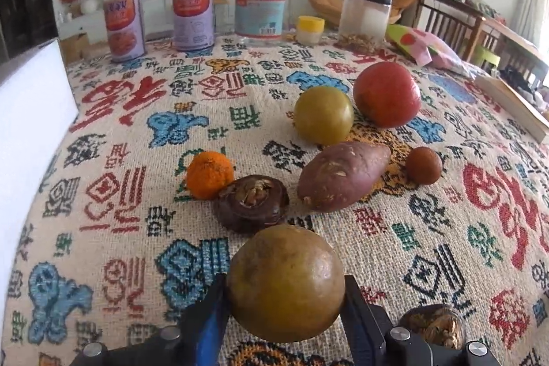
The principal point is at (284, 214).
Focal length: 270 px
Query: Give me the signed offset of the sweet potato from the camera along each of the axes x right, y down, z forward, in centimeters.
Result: [3.5, -2.2, 15.3]
